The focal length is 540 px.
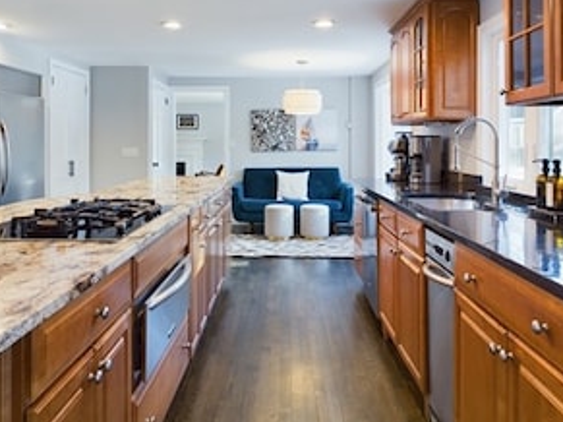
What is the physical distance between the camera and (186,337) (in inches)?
113

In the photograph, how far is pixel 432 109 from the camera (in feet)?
11.7

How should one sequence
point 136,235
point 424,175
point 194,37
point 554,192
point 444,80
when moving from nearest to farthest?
point 136,235, point 554,192, point 444,80, point 424,175, point 194,37

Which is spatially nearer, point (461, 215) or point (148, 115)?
point (461, 215)

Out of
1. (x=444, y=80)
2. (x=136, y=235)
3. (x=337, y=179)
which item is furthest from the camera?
(x=337, y=179)

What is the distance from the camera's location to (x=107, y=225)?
2.04 meters

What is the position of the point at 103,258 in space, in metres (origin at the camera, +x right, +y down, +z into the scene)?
(-0.51, 0.12, 1.57)

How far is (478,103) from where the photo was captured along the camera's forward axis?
3465 millimetres

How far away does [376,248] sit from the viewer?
12.1 feet

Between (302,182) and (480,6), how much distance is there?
14.8 feet

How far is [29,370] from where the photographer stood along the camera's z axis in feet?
3.81

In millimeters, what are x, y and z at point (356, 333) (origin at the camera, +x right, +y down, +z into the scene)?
(476, 742, 3673)

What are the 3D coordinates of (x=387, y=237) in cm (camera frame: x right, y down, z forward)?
(63, 13, 333)

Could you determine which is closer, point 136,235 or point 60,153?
point 136,235

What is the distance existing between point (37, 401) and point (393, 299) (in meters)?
2.27

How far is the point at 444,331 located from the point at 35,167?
4.66m

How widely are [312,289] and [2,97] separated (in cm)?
331

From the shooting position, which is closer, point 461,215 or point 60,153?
point 461,215

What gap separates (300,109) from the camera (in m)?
6.23

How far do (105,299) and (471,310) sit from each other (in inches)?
46.3

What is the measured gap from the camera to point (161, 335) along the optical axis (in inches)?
89.8

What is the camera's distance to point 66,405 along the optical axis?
1345 mm

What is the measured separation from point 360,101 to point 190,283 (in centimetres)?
588
